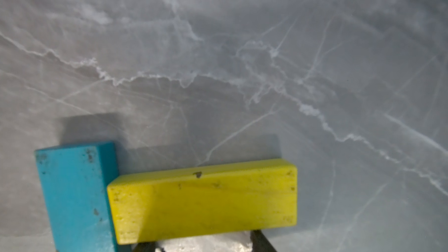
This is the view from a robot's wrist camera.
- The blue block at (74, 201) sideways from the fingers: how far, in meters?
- Left 0.062 m.
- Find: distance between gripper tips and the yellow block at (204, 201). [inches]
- Approx. 1.2 in.
